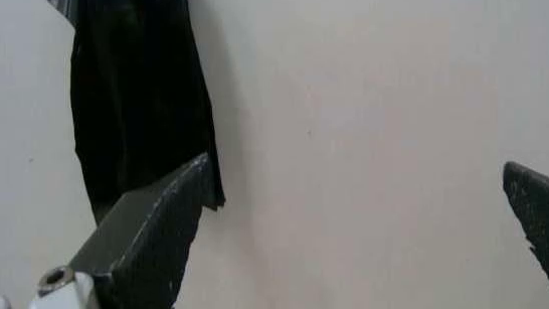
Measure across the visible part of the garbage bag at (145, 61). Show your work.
Real span ≈ 16.9 cm
Endpoints: (71, 72), (197, 54)
Apparent span = √((197 − 71)² + (72 − 54)²) = 127 px
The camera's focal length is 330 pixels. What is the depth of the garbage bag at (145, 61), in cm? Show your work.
Depth = focal length × real span ÷ apparent span = 330 × 16.9 ÷ 127 = 43.9 cm
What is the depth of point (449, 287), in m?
0.555
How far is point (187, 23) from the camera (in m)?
0.426
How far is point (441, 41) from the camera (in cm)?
46.6
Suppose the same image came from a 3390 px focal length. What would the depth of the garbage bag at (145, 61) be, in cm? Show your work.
Depth = focal length × real span ÷ apparent span = 3390 × 16.9 ÷ 127 = 451.1 cm
